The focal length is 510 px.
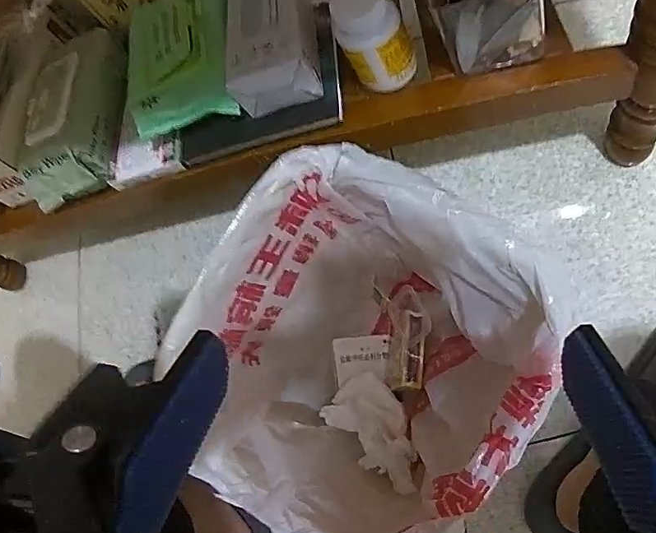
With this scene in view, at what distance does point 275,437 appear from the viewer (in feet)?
1.179

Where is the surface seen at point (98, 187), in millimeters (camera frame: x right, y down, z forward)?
(-228, -71, 458)

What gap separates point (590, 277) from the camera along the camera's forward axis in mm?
455

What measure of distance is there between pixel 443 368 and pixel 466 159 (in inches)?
9.36

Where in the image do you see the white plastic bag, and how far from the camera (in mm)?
(316, 359), 484 mm

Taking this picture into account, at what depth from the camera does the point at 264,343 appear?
422 millimetres

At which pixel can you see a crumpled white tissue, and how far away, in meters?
(369, 429), 0.428 meters

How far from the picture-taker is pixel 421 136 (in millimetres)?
398

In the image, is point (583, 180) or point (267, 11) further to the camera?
point (583, 180)

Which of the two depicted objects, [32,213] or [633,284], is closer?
[633,284]

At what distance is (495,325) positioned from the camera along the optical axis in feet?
1.178

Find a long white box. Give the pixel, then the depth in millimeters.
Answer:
[267, 4], 366 millimeters

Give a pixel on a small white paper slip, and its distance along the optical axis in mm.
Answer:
(356,356), 478 mm

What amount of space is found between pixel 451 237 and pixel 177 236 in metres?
0.449

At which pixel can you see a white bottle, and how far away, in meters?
(372,35), 0.319 meters

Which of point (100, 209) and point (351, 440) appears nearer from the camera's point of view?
point (351, 440)

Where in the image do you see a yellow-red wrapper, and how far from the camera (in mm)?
(410, 349), 435 mm

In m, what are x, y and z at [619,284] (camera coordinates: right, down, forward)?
(0.285, 0.024, 0.442)

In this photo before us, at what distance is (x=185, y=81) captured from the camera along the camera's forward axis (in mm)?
390

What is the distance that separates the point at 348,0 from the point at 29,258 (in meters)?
0.716

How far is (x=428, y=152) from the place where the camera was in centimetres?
54.7

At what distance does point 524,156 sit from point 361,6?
28.0cm

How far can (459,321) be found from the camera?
1.311ft
